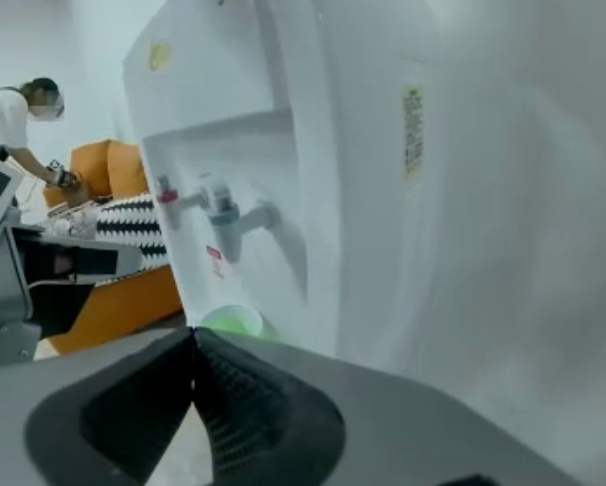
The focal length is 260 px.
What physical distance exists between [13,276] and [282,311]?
0.23 m

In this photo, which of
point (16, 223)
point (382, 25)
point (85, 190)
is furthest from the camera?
point (85, 190)

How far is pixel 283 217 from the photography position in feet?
0.69

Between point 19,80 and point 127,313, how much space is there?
2.67 meters

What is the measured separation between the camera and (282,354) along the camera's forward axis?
90 mm

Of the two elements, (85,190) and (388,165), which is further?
(85,190)

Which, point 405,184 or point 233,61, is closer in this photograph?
point 233,61

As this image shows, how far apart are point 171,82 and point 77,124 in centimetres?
264.0

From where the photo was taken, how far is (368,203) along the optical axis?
162 millimetres

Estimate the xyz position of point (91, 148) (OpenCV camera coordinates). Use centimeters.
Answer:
(-157.6, -70.6, 146.2)

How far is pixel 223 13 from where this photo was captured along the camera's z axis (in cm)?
11.1

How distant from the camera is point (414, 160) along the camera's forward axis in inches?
8.34

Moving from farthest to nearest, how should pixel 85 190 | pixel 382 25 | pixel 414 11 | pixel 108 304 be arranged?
1. pixel 85 190
2. pixel 108 304
3. pixel 414 11
4. pixel 382 25

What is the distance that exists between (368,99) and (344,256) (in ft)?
0.29

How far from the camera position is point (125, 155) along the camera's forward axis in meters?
0.84

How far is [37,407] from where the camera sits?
35 millimetres

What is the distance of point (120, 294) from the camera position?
606mm

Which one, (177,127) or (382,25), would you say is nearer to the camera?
(382,25)

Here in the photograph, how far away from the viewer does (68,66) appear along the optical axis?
1440 millimetres

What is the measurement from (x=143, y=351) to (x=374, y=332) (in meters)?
0.20

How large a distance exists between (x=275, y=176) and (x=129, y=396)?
6.60 inches

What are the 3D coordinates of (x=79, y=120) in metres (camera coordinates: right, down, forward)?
(-2.032, -1.137, 1.664)

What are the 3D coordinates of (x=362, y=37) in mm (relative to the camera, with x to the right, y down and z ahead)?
(40, -107, 124)
